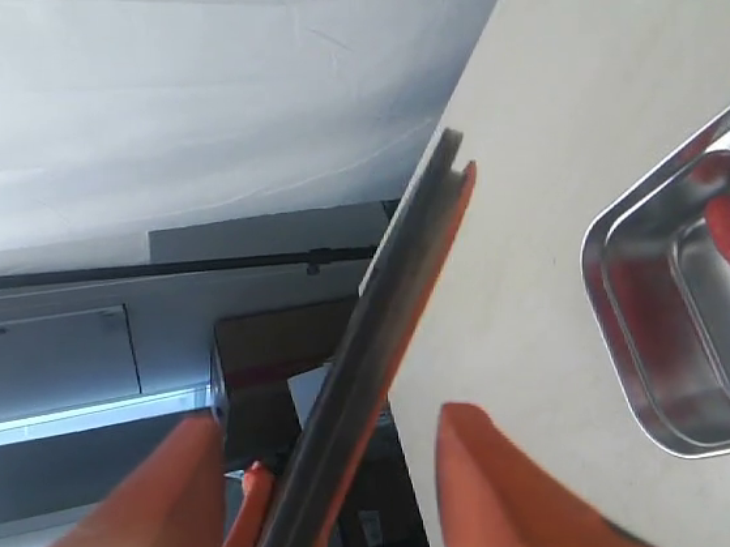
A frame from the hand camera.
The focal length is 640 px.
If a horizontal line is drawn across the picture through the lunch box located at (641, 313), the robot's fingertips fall below it.
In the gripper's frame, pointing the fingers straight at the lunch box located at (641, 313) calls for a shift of 19.9 centimetres right and 8.4 centimetres down.
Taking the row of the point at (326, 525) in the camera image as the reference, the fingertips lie above it.
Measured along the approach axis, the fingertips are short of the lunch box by 27.2 centimetres.
